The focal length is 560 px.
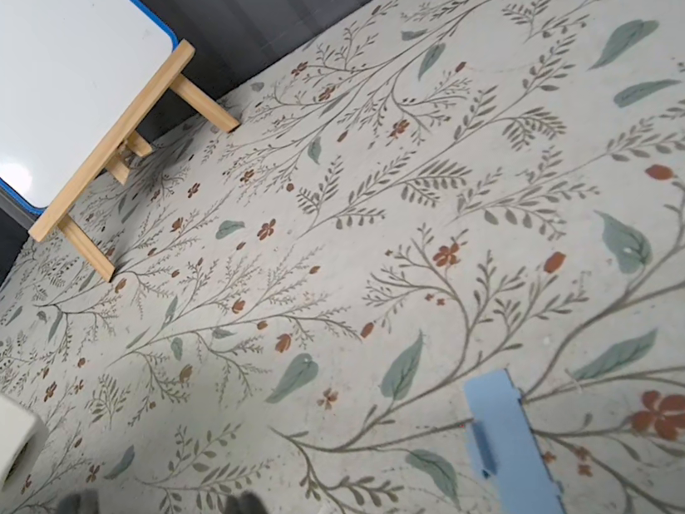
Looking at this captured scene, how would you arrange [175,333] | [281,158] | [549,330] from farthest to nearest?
[281,158]
[175,333]
[549,330]

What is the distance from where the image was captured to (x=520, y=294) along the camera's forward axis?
0.931 ft

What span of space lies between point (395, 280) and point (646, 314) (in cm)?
11.1

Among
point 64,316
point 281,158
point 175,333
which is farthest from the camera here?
point 64,316

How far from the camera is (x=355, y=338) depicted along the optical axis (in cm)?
31.8

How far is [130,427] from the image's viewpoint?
14.75 inches

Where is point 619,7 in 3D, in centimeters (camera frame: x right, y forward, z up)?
(14.6, 36.2, 13.1)

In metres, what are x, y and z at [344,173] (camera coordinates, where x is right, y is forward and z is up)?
(-0.002, 0.417, 0.056)

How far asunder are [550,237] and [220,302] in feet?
0.70

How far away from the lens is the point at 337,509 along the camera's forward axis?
26.4cm

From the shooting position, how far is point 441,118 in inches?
15.41

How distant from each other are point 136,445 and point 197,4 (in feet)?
1.44

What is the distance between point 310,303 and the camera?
0.35 metres

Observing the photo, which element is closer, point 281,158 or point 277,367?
point 277,367

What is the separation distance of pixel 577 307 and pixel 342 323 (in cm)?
11.1

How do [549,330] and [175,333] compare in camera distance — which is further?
[175,333]

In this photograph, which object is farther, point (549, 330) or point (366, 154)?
point (366, 154)

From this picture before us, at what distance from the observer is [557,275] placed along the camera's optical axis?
0.28 meters

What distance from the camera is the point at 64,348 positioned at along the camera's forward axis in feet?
1.67

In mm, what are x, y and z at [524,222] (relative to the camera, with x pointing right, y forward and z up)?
(81, 307, 17)

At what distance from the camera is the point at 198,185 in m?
0.55

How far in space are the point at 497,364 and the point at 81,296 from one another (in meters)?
0.44

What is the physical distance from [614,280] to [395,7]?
13.74 inches
